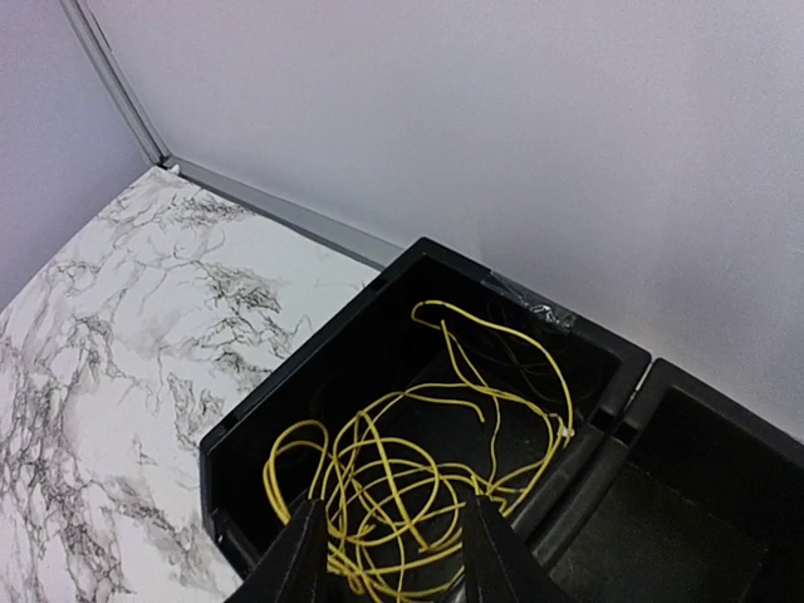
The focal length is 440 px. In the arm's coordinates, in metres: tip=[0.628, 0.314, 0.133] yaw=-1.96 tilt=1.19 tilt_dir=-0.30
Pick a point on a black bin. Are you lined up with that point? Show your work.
Black bin: pixel (685, 511)
Where the gripper would land, going straight down: (447, 564)
Gap right in the image ≈ 0.118 m
Gap up in the image ≈ 0.004 m
Image right, in the arm's axes = (cos(yaw), sin(yaw)) = (cos(-1.96), sin(-1.96)) = (-0.379, -0.925)
Image up, in the arm's axes = (-sin(yaw), cos(yaw)) = (0.925, -0.379)
Move = gap right × image right + gap up × image up = 0.118 × (-0.379, -0.925) + 0.004 × (0.925, -0.379) = (-0.041, -0.111) m
Target = tip + move = (0.628, 0.314) + (-0.041, -0.111) = (0.587, 0.203) m
Length of the move = √((-0.041)² + (-0.111)²) = 0.118 m
Lined up (within 0.02 m)? 0.118 ≥ 0.02, so no
